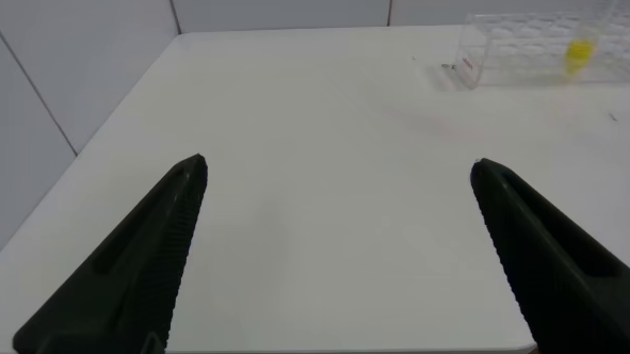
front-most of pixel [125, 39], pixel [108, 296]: Pixel [108, 296].
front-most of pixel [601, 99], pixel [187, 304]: Pixel [187, 304].
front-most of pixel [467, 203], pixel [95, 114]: Pixel [467, 203].
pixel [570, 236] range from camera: 81 mm.
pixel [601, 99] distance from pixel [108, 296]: 563 mm.
